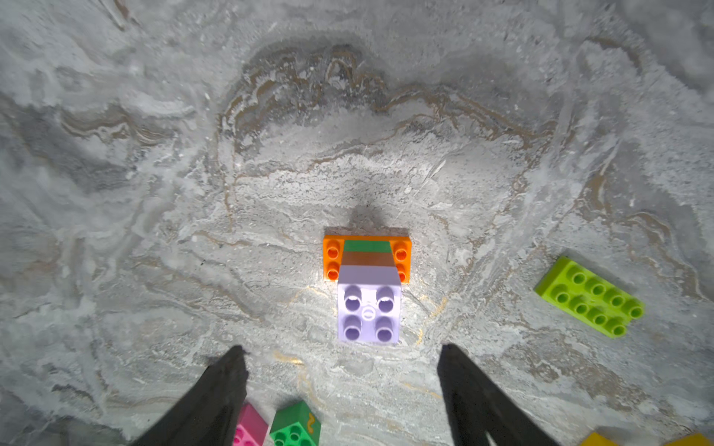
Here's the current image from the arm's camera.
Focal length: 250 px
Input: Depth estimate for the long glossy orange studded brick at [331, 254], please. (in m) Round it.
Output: About 0.18 m.
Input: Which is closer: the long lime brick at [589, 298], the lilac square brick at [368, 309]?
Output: The lilac square brick.
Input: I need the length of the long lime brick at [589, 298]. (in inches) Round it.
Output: About 3 in.
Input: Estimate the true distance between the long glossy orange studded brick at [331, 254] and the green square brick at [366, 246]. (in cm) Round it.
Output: About 3 cm.
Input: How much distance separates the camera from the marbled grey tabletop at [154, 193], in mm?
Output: About 188 mm.
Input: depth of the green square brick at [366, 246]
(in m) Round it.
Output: About 0.17 m.
